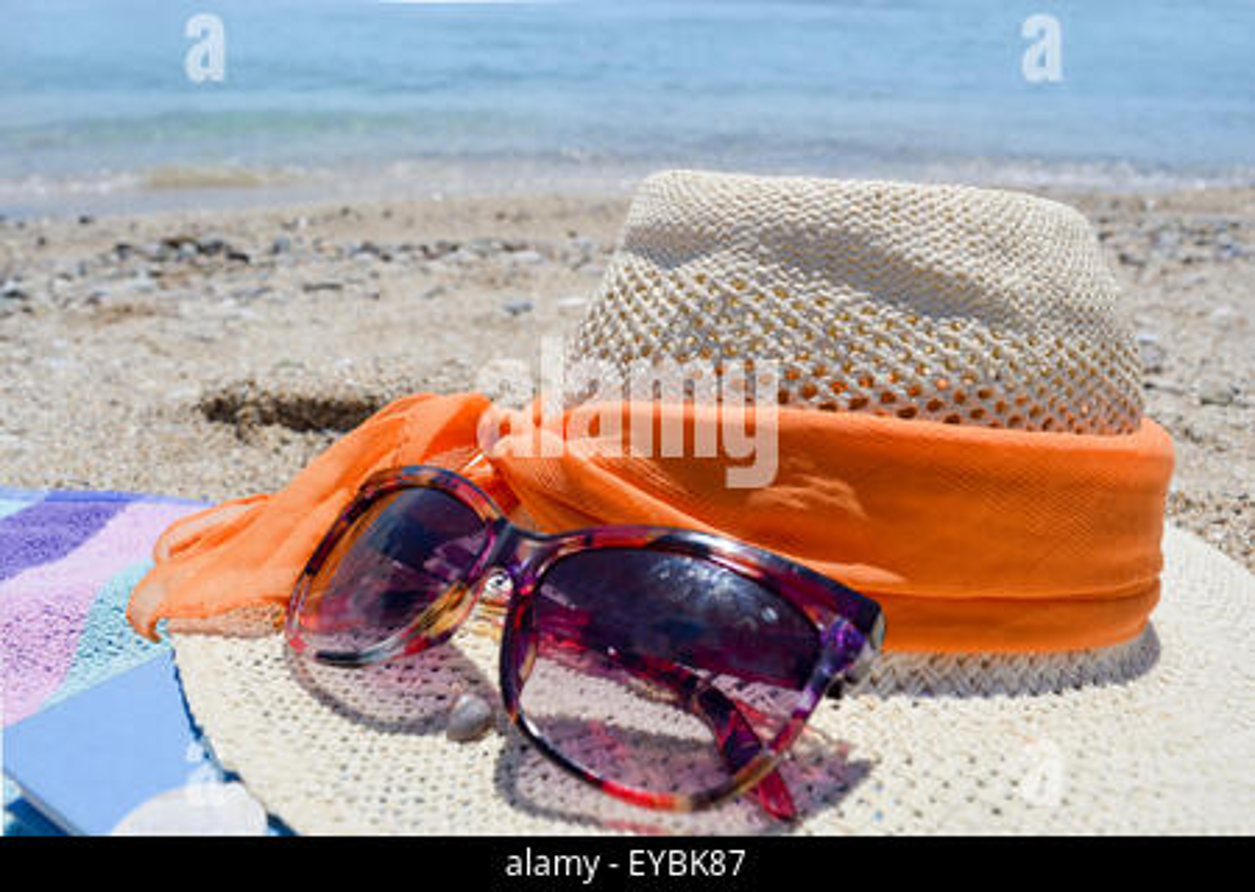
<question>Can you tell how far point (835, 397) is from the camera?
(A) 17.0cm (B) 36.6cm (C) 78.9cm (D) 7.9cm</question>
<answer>B</answer>
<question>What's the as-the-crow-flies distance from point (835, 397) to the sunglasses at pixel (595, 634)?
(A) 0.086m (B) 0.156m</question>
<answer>A</answer>
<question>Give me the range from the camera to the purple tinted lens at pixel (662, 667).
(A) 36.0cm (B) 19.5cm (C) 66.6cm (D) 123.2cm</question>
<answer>A</answer>
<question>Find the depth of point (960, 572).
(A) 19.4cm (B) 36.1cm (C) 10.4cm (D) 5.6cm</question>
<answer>B</answer>
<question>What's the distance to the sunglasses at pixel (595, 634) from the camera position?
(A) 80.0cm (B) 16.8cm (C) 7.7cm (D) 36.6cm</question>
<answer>D</answer>
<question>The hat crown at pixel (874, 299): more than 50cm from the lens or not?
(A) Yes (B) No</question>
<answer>B</answer>
